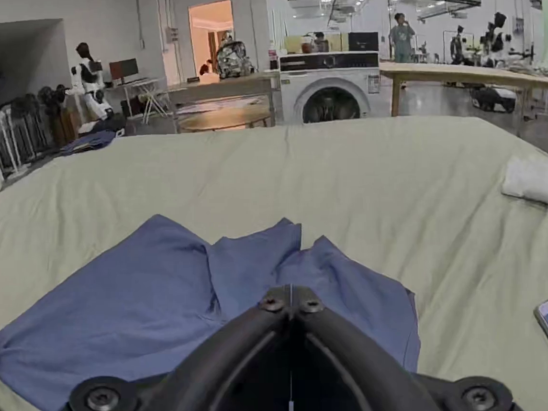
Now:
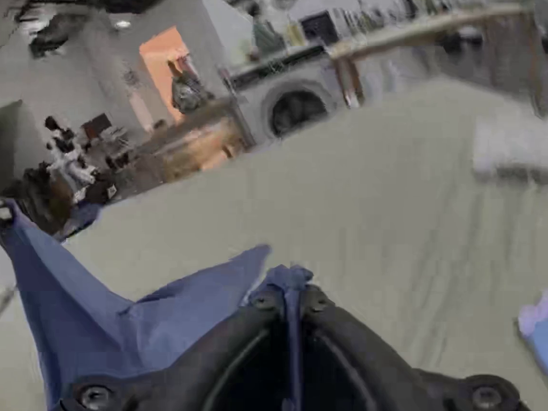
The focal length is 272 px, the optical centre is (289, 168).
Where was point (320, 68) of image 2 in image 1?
[366, 75]
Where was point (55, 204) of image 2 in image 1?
[60, 128]
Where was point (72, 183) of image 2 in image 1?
[83, 114]
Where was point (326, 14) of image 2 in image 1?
[375, 35]
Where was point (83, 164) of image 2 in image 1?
[100, 99]
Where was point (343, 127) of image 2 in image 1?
[385, 129]
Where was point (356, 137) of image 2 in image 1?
[395, 141]
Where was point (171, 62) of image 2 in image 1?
[211, 34]
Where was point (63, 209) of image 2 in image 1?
[67, 135]
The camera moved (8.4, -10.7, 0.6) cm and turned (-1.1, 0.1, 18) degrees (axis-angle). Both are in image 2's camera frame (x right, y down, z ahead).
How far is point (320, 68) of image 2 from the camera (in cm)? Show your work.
In image 1: (366, 75)
Lens distortion: too large to triangulate
Estimated depth ~ 146.3 cm
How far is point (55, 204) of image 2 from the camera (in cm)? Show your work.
In image 1: (60, 128)
Lens distortion: too large to triangulate
Estimated depth ~ 361.5 cm
